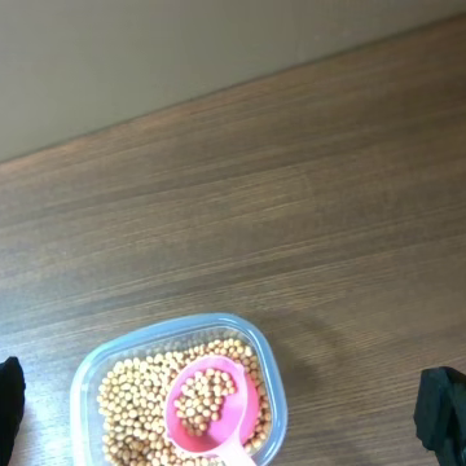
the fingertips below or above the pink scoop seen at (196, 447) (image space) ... above
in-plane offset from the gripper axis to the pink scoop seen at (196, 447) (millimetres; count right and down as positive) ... [-25, 211]
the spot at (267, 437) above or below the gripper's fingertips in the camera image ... below
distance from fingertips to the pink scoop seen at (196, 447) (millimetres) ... 260
